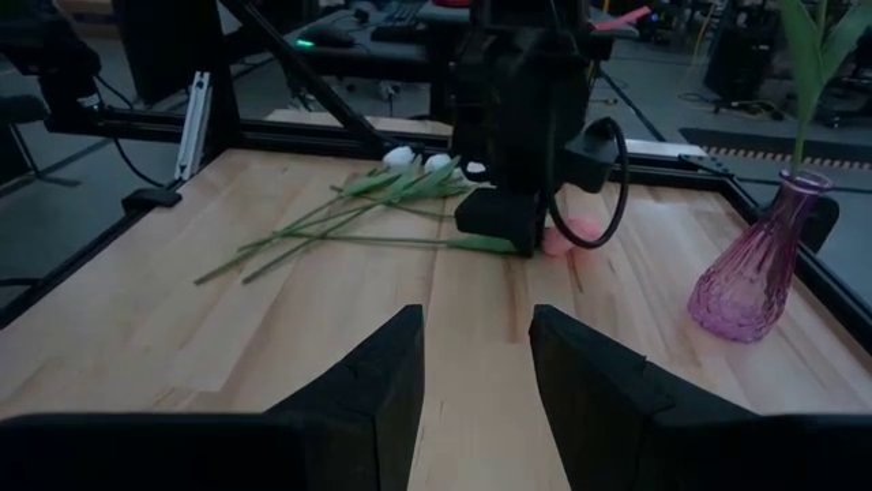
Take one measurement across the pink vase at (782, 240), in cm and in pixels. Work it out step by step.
Physical span: about 14.9 cm
Endpoints: (712, 333), (829, 180)
Apparent span = sqrt((829 - 712)^2 + (333 - 180)^2) = 193 px
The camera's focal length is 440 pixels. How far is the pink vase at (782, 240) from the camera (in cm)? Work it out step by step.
Distance from the camera = focal length * physical span / apparent span = 440 * 14.9 / 193 = 34.0 cm
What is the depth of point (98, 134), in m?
0.67
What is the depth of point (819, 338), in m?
0.39
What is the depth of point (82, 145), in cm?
241.5
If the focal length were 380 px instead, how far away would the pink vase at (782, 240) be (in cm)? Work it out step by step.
Distance from the camera = focal length * physical span / apparent span = 380 * 14.9 / 193 = 29.3 cm
